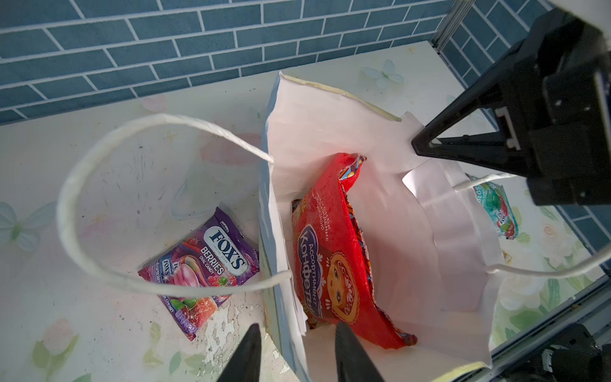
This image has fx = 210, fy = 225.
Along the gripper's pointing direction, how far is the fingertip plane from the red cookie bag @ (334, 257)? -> Looks like 4.9 in.
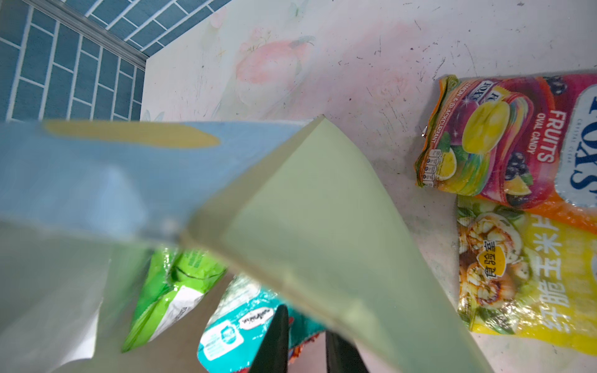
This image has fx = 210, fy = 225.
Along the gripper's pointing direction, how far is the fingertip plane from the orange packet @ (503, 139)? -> Looks like 5.1 in.
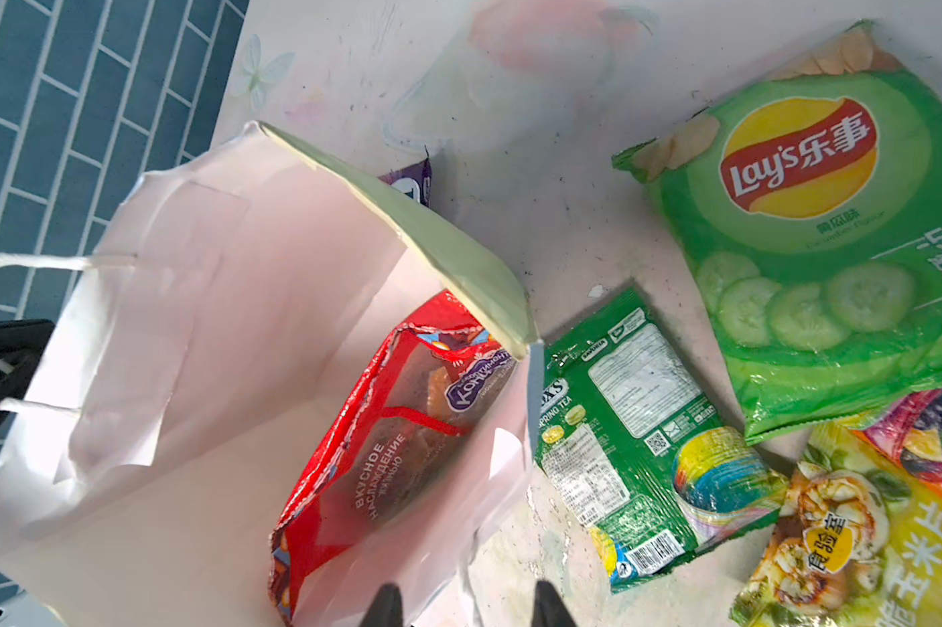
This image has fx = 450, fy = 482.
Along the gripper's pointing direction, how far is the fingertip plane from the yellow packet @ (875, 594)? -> Looks like 4.0 in.
